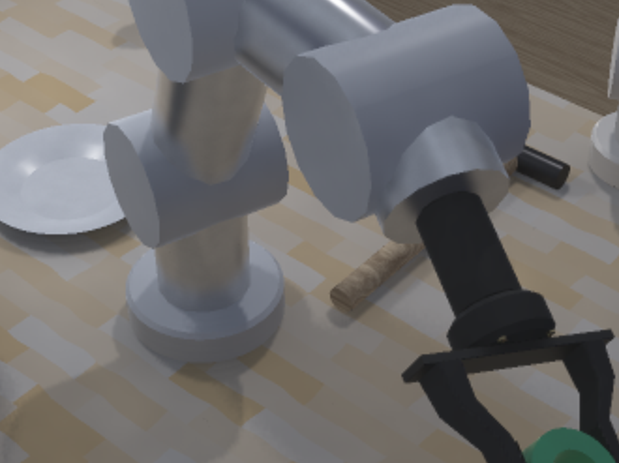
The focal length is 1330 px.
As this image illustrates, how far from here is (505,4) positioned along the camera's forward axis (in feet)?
9.516

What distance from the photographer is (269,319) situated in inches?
43.71

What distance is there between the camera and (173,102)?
36.69 inches

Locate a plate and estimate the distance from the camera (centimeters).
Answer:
(51, 182), 128.7 centimeters

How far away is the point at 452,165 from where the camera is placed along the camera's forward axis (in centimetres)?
74.2

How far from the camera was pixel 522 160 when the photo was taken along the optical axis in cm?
128.2

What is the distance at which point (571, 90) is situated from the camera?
2648 mm

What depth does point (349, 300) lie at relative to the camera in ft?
3.729
